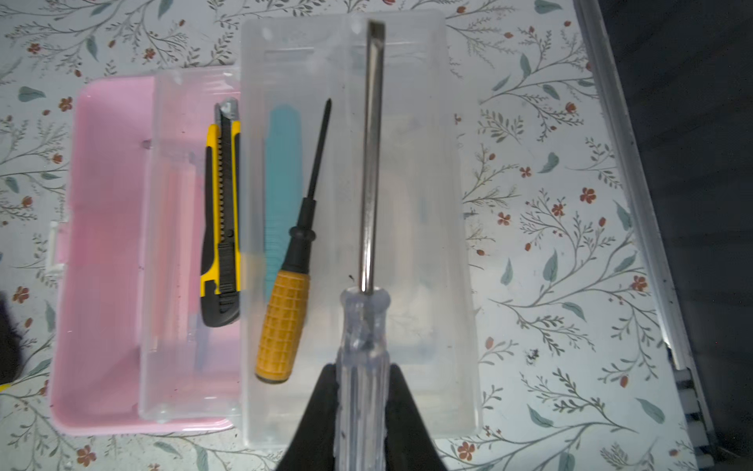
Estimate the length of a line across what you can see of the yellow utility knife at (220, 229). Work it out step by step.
Physical span ≈ 16.0 cm
Opposite edges: (220, 103), (220, 326)
Apparent span = 326 - 103 = 223 px
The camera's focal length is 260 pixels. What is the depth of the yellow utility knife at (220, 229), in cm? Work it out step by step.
Depth = focal length * physical span / apparent span = 260 * 16.0 / 223 = 18.7 cm
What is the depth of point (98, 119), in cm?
23.8
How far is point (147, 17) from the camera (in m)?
0.315
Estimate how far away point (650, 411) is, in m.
0.254
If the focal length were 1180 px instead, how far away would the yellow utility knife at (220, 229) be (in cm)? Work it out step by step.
Depth = focal length * physical span / apparent span = 1180 * 16.0 / 223 = 84.7 cm
